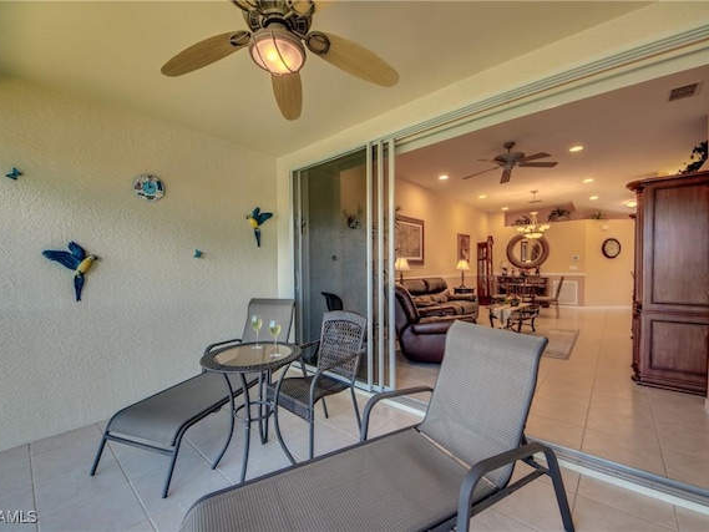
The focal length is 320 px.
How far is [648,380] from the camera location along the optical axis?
3.25 m

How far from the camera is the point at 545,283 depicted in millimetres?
8989

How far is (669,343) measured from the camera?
10.3 feet

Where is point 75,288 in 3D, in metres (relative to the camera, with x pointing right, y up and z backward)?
(-2.27, -0.18, -2.55)

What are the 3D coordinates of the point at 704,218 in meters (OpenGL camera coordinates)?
(3.18, 0.43, -2.94)

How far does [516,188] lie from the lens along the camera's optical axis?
678 centimetres

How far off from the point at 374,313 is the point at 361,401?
847 millimetres

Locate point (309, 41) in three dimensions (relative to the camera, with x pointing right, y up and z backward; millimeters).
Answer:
(-216, 1067, -1509)

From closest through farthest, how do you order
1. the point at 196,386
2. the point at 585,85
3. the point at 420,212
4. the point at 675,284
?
the point at 585,85 < the point at 196,386 < the point at 675,284 < the point at 420,212

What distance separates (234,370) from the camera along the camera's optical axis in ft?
6.12

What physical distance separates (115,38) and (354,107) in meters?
1.74

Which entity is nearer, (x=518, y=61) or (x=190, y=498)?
(x=190, y=498)

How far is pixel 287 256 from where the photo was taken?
13.2 ft

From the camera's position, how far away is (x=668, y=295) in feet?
10.2

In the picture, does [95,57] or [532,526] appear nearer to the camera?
[532,526]

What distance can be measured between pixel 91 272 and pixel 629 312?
1079cm

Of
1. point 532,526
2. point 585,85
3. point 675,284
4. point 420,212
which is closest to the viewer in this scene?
point 532,526

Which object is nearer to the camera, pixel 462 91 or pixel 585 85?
pixel 585 85

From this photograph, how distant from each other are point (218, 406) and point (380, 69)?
2.30 m

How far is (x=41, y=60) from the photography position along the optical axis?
2135 mm

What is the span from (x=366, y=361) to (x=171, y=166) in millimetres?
2752

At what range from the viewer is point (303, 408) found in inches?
79.7

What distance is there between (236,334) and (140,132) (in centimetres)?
224
